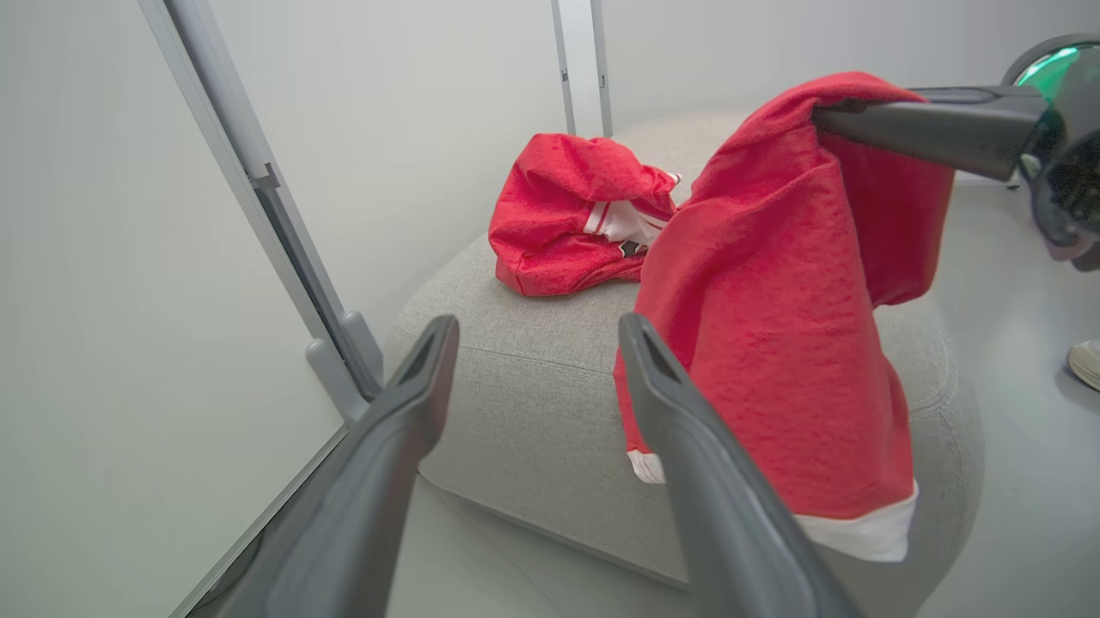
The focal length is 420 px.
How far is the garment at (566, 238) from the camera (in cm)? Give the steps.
Physical span ≈ 15.5 cm
Edge pixels: (537, 295), (617, 143)
Apparent span = √((617 - 537)² + (295 - 143)²) = 172 px
Depth = focal length × physical span / apparent span = 420 × 15.5 / 172 = 37.8 cm
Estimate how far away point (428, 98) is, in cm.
84.3
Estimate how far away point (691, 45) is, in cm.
117.5
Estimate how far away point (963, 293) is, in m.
0.83
